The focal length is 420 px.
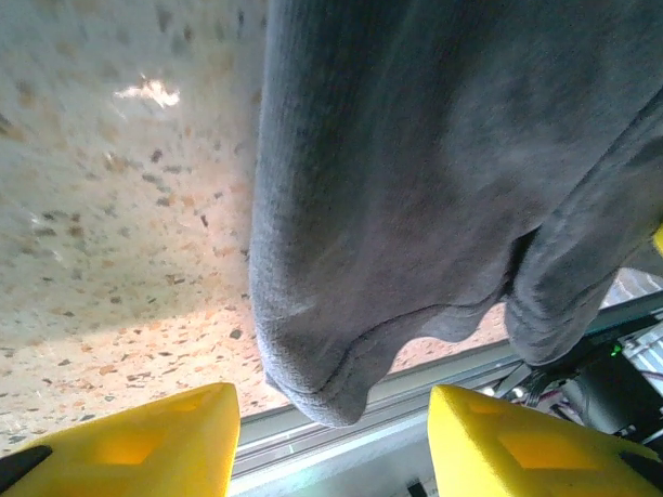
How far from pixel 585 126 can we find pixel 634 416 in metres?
0.342

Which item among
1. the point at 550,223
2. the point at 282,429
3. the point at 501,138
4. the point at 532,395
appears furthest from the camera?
the point at 532,395

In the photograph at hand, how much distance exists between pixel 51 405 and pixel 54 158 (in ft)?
0.253

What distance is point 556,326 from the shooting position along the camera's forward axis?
0.167 metres

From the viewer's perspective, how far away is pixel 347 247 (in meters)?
0.088

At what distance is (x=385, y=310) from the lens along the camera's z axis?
0.408 ft

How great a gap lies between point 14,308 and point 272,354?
5.3cm

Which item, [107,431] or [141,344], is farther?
[141,344]

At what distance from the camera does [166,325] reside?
10.0 cm

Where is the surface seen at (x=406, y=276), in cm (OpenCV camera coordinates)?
(2.1, 0.8, 11.6)

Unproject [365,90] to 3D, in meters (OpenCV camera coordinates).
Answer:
(0.005, -0.023, 0.062)

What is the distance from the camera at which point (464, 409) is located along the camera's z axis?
7.6 cm

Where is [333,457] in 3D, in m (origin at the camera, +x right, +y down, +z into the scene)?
(0.001, 0.144, 0.289)

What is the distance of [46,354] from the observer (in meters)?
0.090

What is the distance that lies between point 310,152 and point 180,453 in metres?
0.049

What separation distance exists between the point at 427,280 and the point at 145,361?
0.080m

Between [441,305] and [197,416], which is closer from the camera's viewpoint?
[197,416]

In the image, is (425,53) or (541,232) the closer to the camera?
(425,53)

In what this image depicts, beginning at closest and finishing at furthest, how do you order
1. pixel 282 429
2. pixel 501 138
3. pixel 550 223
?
1. pixel 501 138
2. pixel 550 223
3. pixel 282 429

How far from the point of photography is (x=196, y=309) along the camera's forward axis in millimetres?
101

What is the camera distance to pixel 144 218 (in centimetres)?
7.4

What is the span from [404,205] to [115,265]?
61 millimetres

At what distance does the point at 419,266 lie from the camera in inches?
4.51
